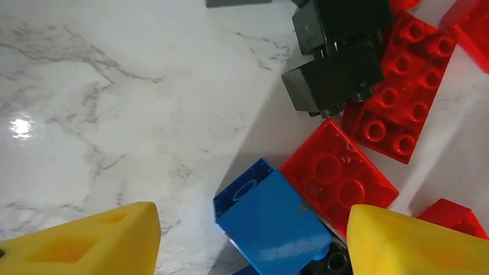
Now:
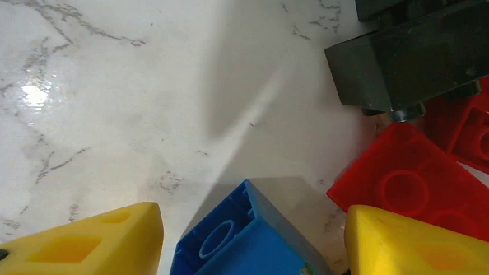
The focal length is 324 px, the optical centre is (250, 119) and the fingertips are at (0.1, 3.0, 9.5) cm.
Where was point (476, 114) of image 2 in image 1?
[368, 112]
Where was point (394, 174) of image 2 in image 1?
[324, 154]
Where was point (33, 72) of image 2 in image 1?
[89, 105]
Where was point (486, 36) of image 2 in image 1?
[370, 63]
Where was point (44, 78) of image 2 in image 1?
[96, 108]
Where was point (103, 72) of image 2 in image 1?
[135, 102]
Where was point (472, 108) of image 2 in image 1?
[365, 108]
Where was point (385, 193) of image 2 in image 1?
[316, 169]
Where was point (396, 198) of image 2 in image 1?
[322, 172]
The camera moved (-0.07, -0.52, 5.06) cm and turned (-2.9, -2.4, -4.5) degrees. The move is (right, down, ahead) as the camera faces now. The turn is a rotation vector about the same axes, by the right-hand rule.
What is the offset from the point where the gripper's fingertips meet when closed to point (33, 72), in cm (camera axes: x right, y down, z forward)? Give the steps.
In image 1: (89, 105)
Lens distortion: small
Corrected for the turn = (89, 105) rotated by (2.9, 2.4, 4.5) degrees = (107, 77)
Shift in x = 107 - 33 = 74 px
Pixels from centre = 107 - 250 = -143 px
Depth = (focal length × move right - pixels from centre × move ahead) / shift = (324 × (-0.07) - (-143) × 5.06) / 74 = (-22.68 - (-723.58)) / 74 = 700.9 / 74 = 9.5 cm
Right of the camera ≈ -6.5 cm
Down from the camera ≈ -1.4 cm
From the fingertips = (right, down, depth) - fingertips = (-6.5, -1.4, 9.5) - (0.1, 3.0, 9.5) = (-6.6, -4.4, 0.0) cm
Would the fingertips close on that exact spot? no
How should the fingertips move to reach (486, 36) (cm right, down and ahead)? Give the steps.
In image 1: (370, 63)
Lens distortion: small
Corrected for the turn = (370, 63) rotated by (2.9, 2.4, 4.5) degrees = (392, 55)
Shift in x = 392 - 486 = -94 px
Pixels from centre = 392 - 250 = 142 px
Depth = (focal length × move right - pixels from centre × move ahead) / shift = (324 × (-0.07) - 142 × 5.06) / (-94) = (-22.68 - 718.52) / (-94) = -741.2 / (-94) = 7.9 cm
Right of the camera = (x - centre x) × depth / focal length = (486 - 250) × 7.9 / 324 = 5.8 cm
Down from the camera = (y - centre y) × depth / focal length = (36 - 119) × 7.9 / 324 = -2.0 cm
From the fingertips = (right, down, depth) - fingertips = (5.8, -2.0, 7.9) - (0.1, 3.0, 9.5) = (5.7, -5.0, -1.6) cm
Would the fingertips close on that exact spot? no
